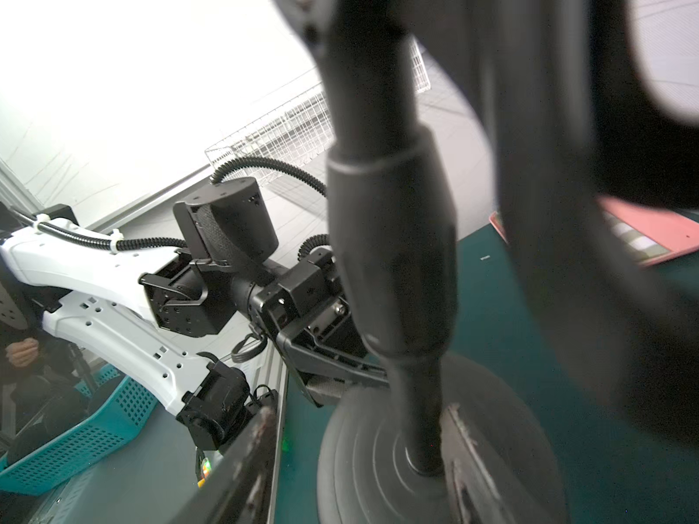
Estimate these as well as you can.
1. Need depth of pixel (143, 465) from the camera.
57.5cm
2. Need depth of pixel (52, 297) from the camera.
34.1cm
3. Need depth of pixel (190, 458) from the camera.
53.4cm
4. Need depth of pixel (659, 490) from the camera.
24.7cm
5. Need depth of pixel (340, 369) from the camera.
17.7cm
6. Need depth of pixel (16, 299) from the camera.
32.6cm
